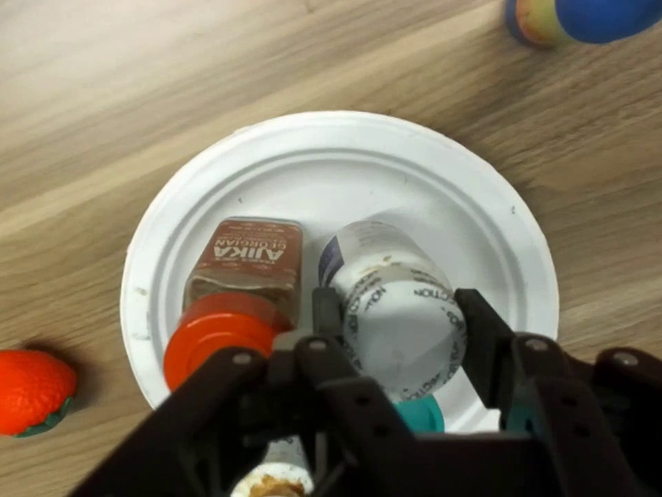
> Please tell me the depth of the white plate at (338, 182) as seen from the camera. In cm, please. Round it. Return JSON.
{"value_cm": 25}
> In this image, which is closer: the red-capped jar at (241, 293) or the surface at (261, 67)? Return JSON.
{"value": "red-capped jar at (241, 293)"}
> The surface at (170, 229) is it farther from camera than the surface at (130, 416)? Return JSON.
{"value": false}
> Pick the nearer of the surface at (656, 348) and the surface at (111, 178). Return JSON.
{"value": "surface at (111, 178)"}
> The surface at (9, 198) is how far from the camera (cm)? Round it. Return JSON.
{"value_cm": 25}
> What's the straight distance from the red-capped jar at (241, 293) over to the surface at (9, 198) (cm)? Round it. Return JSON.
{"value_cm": 15}
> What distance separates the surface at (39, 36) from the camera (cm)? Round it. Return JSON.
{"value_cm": 22}
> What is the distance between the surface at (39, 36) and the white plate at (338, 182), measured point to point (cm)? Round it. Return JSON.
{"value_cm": 15}
